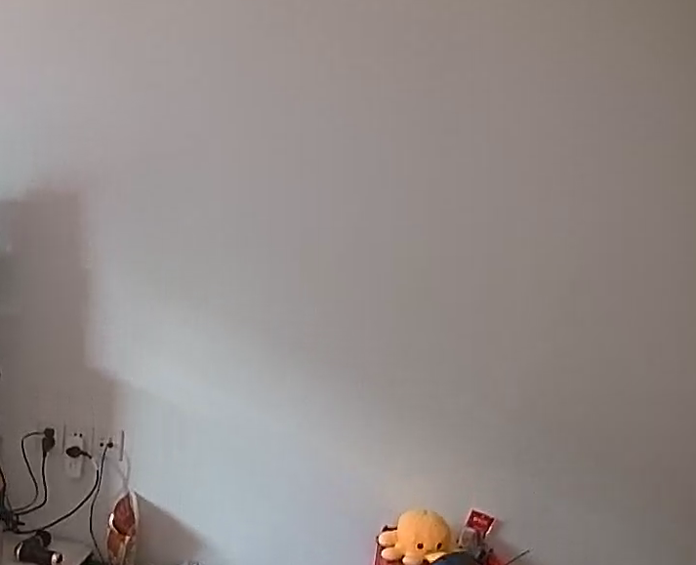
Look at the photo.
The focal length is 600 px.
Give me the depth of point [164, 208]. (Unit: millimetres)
1590 millimetres

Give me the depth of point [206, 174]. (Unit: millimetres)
1618 millimetres

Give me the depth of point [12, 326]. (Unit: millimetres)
1489 millimetres

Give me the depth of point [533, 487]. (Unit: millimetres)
1637 millimetres

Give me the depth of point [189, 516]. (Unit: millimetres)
1495 millimetres

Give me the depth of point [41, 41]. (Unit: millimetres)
1611 millimetres

